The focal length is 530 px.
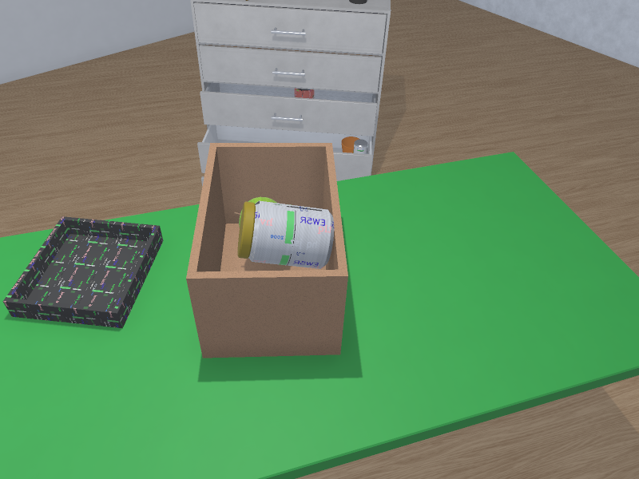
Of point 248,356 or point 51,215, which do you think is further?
point 51,215

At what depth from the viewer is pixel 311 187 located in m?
0.931

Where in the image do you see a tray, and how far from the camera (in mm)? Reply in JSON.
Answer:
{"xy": [86, 272], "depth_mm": 881}

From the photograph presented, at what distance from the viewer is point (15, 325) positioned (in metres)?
0.803

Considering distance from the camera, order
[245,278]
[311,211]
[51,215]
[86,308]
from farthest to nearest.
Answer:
[51,215] → [86,308] → [311,211] → [245,278]

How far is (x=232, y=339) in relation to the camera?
0.744 metres

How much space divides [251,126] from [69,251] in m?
1.255

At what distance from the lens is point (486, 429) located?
5.001ft

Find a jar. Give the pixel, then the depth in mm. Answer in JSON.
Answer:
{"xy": [285, 235], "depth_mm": 708}

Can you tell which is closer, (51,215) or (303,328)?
(303,328)

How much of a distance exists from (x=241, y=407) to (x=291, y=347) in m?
0.108

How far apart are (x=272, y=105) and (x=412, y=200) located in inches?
43.43

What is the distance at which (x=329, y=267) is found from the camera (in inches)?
32.43

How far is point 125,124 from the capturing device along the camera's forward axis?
2.640 meters

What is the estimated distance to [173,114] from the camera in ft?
8.923

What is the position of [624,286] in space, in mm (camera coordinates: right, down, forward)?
(514, 79, 899)

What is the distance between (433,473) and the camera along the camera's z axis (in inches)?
56.17

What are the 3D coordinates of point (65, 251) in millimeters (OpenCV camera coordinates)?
(-435, 21, 914)

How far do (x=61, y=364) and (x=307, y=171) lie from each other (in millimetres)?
477
